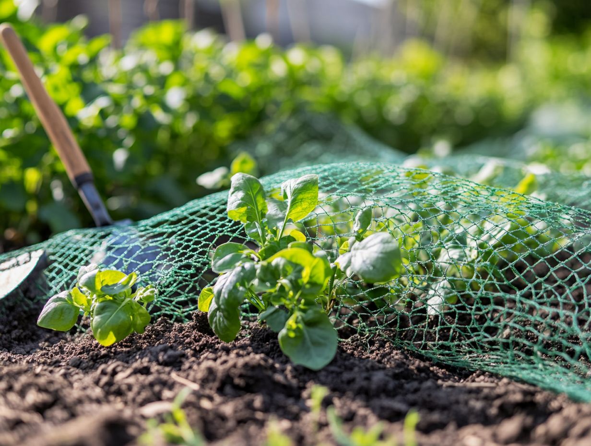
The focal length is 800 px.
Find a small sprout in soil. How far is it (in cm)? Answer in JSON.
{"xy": [289, 269], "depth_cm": 68.5}
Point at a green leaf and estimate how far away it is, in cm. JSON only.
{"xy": [309, 339], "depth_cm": 67.8}
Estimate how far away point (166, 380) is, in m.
0.681
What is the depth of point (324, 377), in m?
0.689
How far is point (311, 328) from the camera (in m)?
0.686
